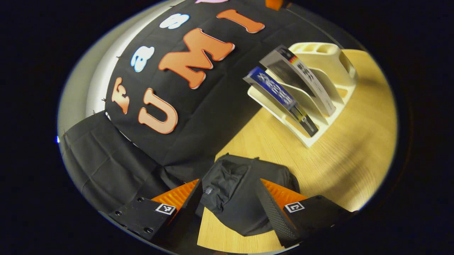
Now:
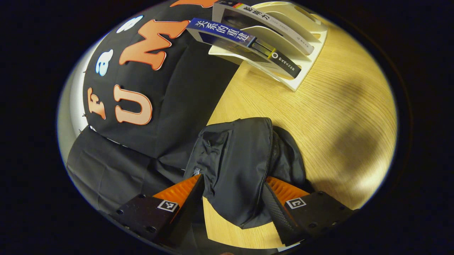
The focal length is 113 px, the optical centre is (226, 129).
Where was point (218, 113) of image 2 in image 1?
[236, 144]
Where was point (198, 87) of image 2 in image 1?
[226, 116]
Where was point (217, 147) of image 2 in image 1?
[237, 176]
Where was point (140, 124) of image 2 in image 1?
[160, 132]
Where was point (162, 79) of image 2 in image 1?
[195, 99]
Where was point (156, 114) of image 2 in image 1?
[178, 128]
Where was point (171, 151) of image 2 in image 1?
[180, 164]
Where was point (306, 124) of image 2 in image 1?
[308, 174]
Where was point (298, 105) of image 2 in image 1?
[307, 160]
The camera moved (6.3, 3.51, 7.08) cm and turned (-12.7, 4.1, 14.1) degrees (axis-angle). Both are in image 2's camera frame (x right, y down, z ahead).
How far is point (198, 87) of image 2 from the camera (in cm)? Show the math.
Match in image 1: (226, 116)
Lens distortion: too large to triangulate
Depth: about 56.9 cm
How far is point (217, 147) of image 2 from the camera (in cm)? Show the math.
Match in image 1: (237, 176)
Lens distortion: too large to triangulate
Depth: about 33.2 cm
